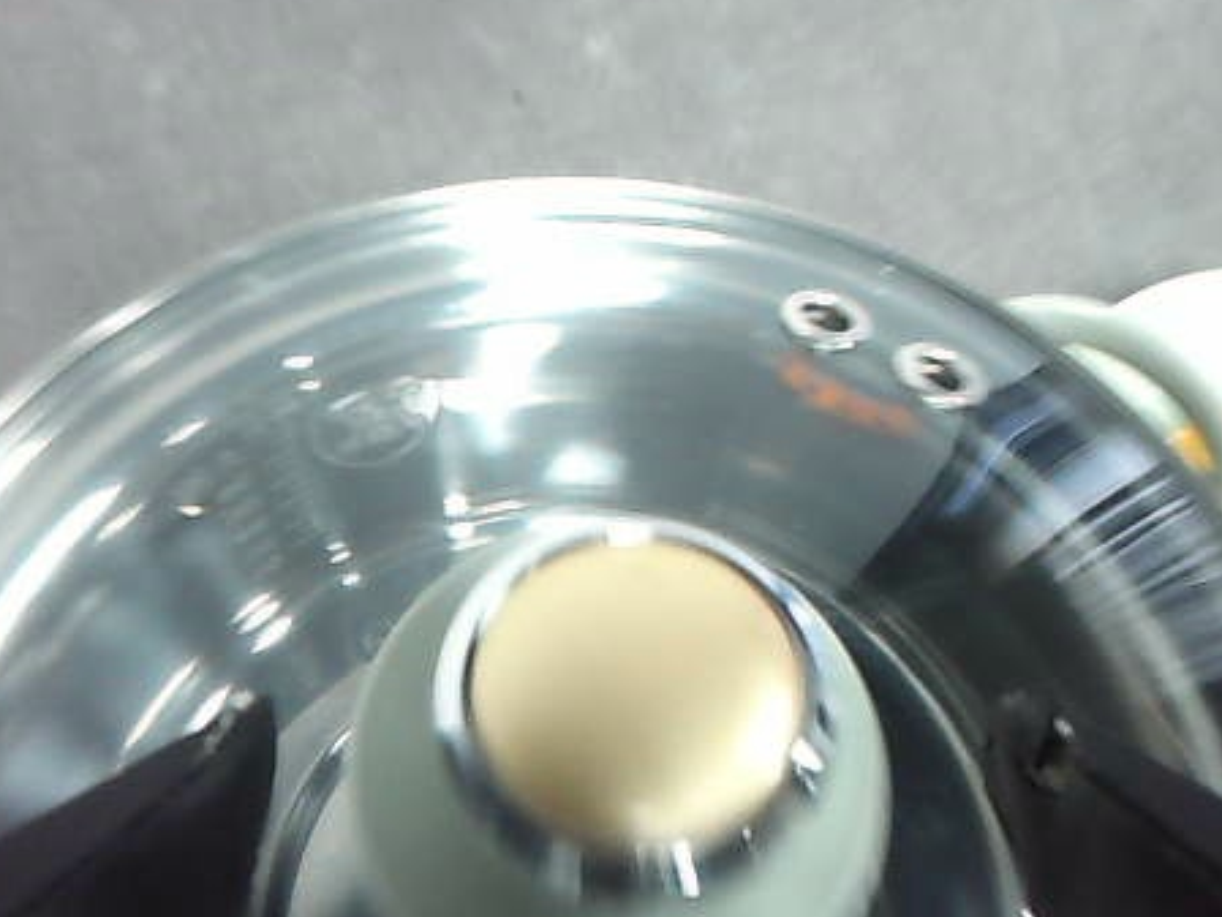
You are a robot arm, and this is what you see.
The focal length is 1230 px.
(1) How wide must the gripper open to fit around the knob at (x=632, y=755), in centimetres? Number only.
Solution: 3.9
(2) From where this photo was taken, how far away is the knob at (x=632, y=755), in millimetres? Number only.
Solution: 141
